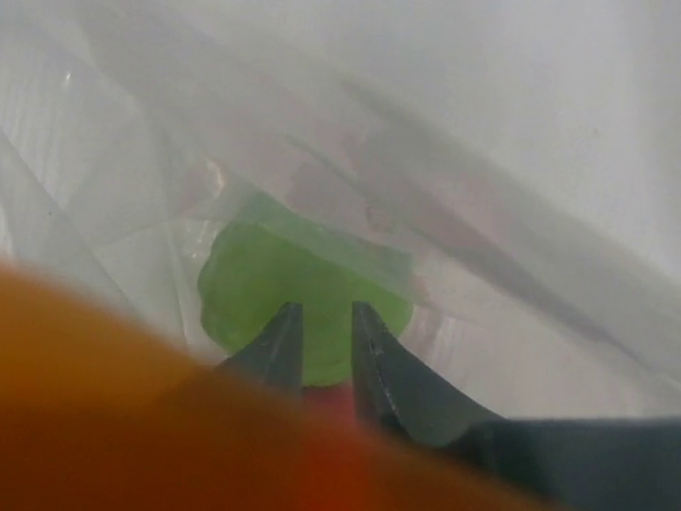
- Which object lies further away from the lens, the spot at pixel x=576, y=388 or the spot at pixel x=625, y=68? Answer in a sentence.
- Between the spot at pixel x=576, y=388 and the spot at pixel x=625, y=68, the more distant from the lens is the spot at pixel x=576, y=388.
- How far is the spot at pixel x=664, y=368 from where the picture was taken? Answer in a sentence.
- The distance between the lens and the spot at pixel x=664, y=368 is 10.3 inches.
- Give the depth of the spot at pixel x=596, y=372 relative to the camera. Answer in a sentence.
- The spot at pixel x=596, y=372 has a depth from the camera of 10.2 inches.
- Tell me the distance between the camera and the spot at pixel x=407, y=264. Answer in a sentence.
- The spot at pixel x=407, y=264 appears at a camera distance of 9.2 inches.
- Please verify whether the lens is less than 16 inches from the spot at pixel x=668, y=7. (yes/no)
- Yes
